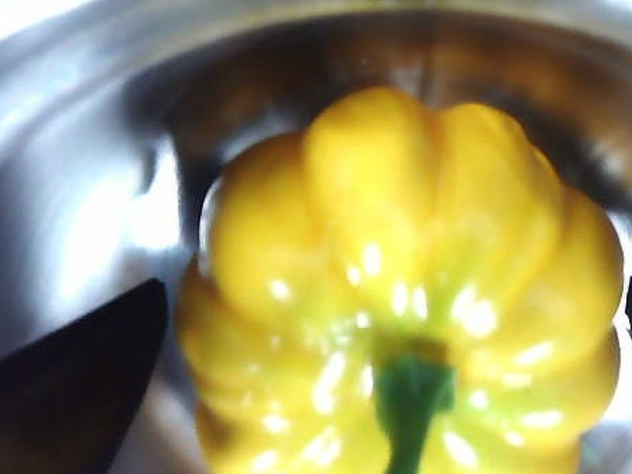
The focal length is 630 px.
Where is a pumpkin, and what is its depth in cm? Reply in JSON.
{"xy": [404, 354], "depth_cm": 9.6}
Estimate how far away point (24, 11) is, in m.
0.128
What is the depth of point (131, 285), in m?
0.161
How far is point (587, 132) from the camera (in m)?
0.167
